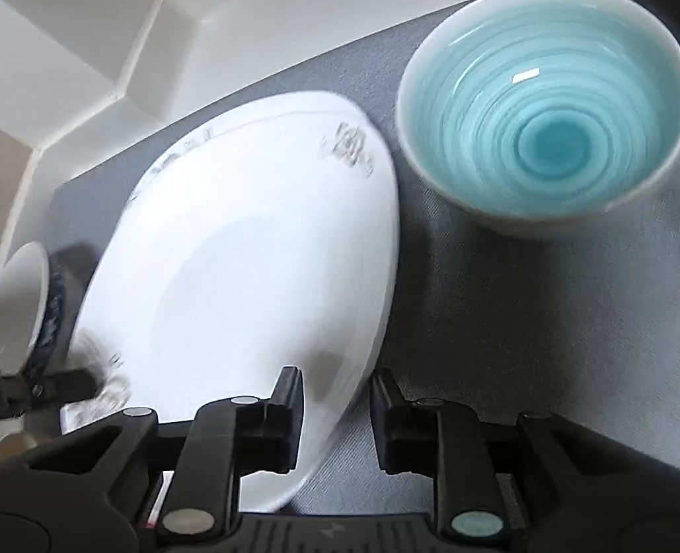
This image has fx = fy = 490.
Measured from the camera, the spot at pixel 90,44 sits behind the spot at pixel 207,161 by 4.6 cm.
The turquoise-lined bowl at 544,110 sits 20.7 cm from the camera.
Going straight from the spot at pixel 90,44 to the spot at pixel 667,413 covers 44.0 cm.
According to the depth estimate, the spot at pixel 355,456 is 20.0 cm from the camera.
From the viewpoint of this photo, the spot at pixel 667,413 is 14.4 cm away.
